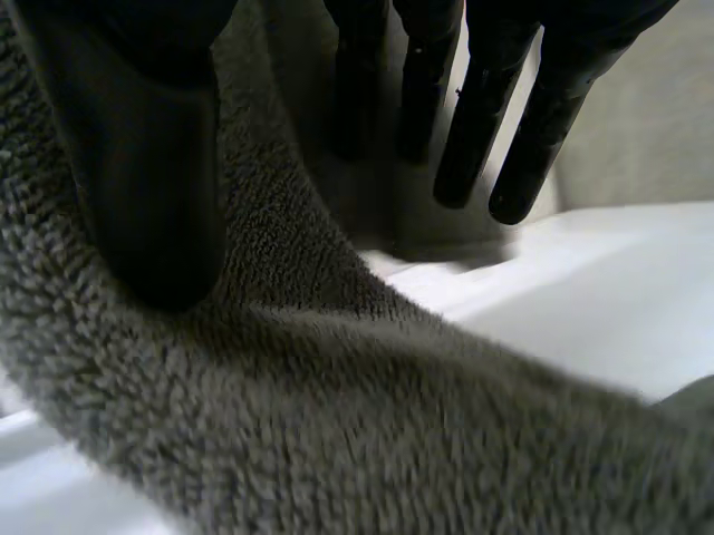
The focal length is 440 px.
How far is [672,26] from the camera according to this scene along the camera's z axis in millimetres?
570

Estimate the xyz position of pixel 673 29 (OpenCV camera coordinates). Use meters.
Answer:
(0.419, -0.307, 0.570)

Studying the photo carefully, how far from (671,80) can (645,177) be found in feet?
0.454

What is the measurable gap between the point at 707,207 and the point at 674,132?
0.117 metres

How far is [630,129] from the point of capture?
2.158 feet

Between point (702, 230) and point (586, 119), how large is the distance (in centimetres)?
29.2

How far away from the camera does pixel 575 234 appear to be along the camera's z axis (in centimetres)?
62.5

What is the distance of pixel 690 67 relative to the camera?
56.7 centimetres

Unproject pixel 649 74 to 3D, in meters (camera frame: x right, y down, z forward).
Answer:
(0.417, -0.267, 0.611)

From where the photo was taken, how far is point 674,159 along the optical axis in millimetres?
618

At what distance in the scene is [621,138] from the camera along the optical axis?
2.212 ft

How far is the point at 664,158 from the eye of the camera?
2.064 ft

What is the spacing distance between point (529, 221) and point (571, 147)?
5.69 inches

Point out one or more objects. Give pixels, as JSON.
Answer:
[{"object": "cloth", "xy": [336, 424]}]

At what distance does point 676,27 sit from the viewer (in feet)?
1.861
